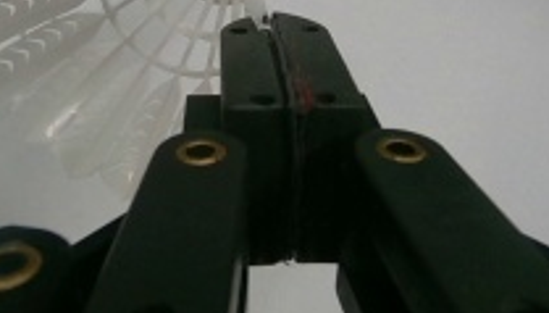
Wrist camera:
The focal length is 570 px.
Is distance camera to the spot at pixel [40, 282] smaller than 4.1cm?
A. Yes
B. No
B. No
